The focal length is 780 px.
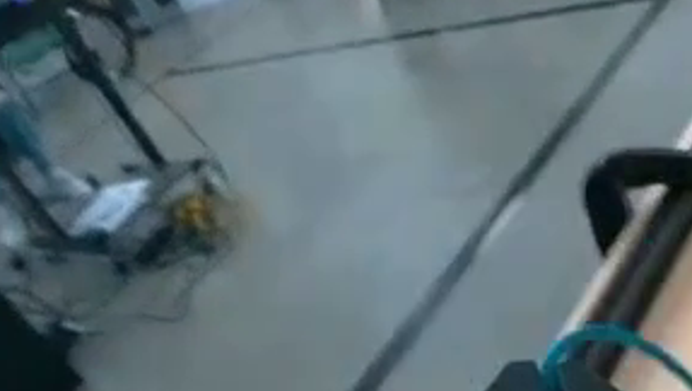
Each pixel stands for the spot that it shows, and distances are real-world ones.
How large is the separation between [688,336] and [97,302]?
286.2 centimetres

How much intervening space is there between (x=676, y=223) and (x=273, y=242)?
7.799ft

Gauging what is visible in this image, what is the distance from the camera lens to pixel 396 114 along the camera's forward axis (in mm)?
3156

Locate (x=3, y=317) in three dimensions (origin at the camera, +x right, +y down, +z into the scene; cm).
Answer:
(-97.0, 35.9, 241.3)

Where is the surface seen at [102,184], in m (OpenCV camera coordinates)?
(-1.013, -0.035, 3.555)

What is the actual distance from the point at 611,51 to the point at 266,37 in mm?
2552

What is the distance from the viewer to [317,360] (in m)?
2.072

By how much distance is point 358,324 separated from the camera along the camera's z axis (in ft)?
6.959

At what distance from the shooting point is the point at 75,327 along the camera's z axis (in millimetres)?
2779

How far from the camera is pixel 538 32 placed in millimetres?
3154

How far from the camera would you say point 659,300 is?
386 millimetres

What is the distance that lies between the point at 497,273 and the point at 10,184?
6.868 ft

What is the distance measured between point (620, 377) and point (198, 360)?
2109 millimetres

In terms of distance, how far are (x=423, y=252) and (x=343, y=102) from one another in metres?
1.395

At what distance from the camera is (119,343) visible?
8.746ft

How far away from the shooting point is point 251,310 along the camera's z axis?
2.446 meters

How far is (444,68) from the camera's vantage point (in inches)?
130.13

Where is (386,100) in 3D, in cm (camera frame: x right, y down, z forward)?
(18.5, -39.3, 332.6)
